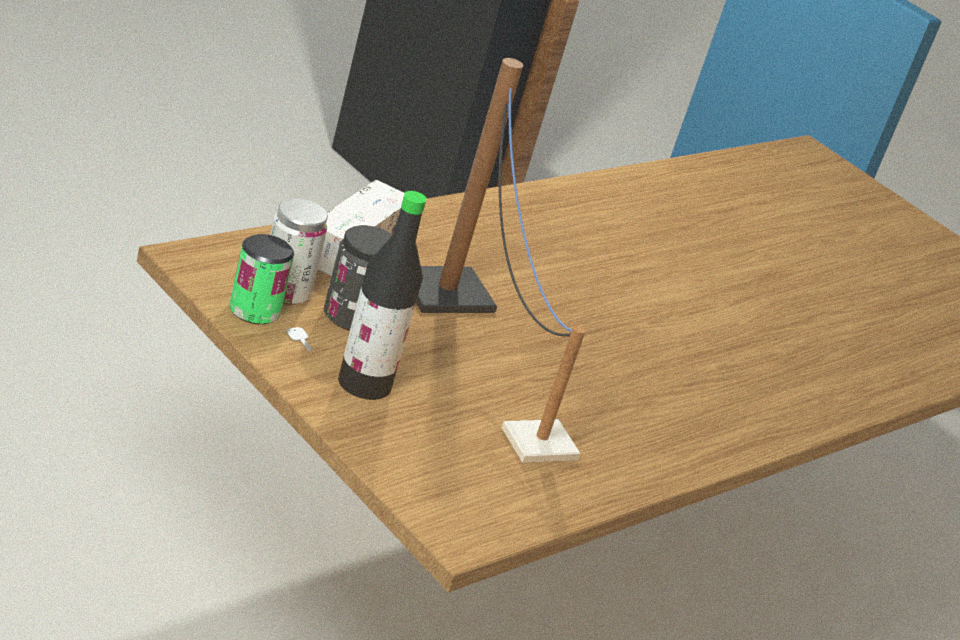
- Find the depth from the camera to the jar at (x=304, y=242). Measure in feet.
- The camera is 7.9 feet from the jar at (x=304, y=242).
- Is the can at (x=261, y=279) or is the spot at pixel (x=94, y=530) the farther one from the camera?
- The spot at pixel (x=94, y=530), it's more distant.
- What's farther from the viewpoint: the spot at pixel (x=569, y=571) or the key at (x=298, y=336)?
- It would be the spot at pixel (x=569, y=571).
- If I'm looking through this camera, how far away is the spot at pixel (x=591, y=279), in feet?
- Around 9.1 feet.
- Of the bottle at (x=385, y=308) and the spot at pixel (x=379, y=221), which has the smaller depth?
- The bottle at (x=385, y=308), I think.
